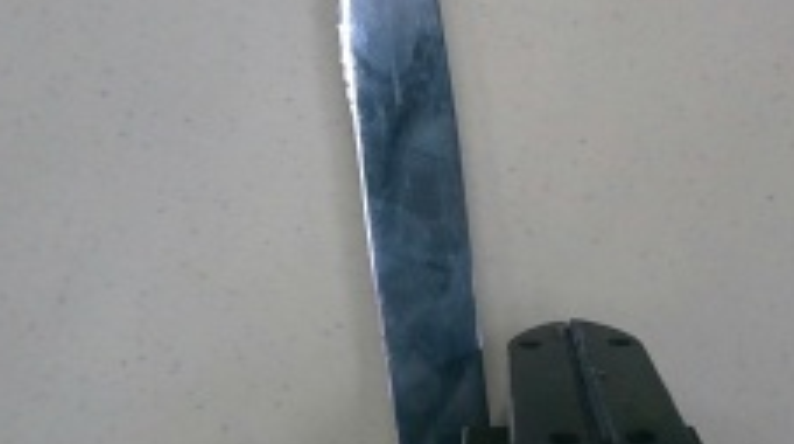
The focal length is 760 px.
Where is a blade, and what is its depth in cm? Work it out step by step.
Position in the image: (414, 242)
Opposite edges: (364, 198), (461, 185)
Span in pixels = sqrt((461 - 364)^2 + (198 - 185)^2) = 98 px
True span: about 1.5 cm
Distance = focal length * true span / span in pixels = 760 * 1.5 / 98 = 11.6 cm
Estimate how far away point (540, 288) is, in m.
0.119
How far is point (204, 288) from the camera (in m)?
0.109
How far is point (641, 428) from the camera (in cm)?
7.8
